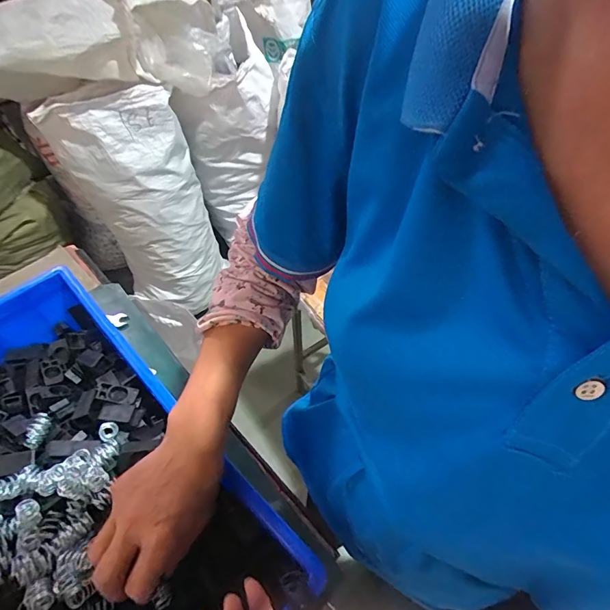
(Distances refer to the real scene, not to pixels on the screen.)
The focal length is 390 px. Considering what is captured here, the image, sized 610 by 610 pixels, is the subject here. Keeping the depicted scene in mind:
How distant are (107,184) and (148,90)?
0.260m

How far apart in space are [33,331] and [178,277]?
0.842 meters

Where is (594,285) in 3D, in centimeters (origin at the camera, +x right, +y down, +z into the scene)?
(9.8, -0.7, 13.1)

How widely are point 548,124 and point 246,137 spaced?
1.303 metres

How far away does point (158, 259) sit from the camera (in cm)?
126.2

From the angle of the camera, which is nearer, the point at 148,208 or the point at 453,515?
the point at 453,515

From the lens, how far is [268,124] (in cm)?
129.6

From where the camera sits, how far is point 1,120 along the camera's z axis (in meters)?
1.031

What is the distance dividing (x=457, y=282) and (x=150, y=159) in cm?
108.5

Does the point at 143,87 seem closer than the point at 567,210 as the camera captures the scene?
No

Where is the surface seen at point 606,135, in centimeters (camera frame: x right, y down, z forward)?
(9.3, -5.2, 12.0)

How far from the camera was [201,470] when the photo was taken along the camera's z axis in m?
0.312

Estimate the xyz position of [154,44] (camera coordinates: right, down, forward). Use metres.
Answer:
(-0.378, -0.652, 0.973)

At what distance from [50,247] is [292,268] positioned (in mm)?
1248

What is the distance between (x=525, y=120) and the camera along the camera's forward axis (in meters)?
0.136

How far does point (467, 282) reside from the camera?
0.168 metres

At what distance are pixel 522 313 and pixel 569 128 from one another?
2.63 inches

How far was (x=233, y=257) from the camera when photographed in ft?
1.212

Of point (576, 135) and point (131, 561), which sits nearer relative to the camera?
point (576, 135)

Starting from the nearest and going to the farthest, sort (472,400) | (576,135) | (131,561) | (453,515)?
(576,135) < (472,400) < (453,515) < (131,561)

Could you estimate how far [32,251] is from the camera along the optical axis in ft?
4.017

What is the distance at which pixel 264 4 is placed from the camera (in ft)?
4.795

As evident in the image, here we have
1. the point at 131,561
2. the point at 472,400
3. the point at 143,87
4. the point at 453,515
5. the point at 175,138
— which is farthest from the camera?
the point at 175,138
